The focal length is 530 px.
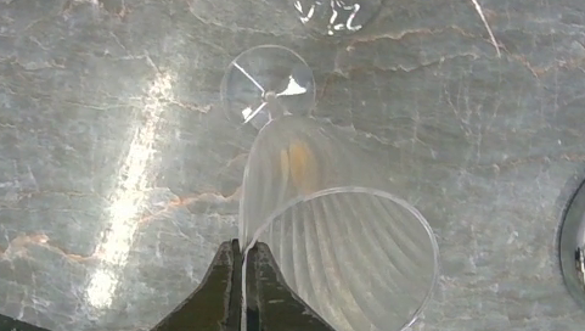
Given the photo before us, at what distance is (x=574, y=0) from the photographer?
36.7 cm

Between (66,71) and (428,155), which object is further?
(428,155)

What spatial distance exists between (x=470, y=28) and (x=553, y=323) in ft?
0.745

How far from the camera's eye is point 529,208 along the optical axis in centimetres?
38.7

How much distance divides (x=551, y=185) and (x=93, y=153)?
1.050 feet

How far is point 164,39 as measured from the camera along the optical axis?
339mm

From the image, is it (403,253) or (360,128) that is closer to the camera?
(403,253)

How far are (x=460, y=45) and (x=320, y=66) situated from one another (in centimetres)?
9.4

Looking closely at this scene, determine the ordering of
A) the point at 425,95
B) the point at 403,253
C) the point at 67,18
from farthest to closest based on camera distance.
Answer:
the point at 425,95 > the point at 67,18 > the point at 403,253

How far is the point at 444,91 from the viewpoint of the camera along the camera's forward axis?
36.6 cm

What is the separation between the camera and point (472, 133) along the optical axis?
0.373 meters

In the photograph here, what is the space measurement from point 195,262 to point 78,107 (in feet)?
0.430

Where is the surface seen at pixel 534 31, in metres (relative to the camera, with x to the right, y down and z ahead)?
(0.161, -0.089, 0.367)

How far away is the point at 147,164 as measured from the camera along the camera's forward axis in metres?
0.350

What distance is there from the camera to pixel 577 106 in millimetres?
379

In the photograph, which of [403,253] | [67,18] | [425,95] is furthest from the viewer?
[425,95]

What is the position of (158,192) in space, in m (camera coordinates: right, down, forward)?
(-0.092, 0.019, 0.354)

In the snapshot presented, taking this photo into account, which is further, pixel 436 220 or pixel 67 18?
pixel 436 220

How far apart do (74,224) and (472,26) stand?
29.9 cm

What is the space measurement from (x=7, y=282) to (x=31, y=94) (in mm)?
133

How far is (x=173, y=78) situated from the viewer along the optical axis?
0.343 m

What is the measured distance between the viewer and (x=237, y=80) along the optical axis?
1.144ft

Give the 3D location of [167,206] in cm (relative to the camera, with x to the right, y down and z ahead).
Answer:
(-8.6, 2.8, 35.6)
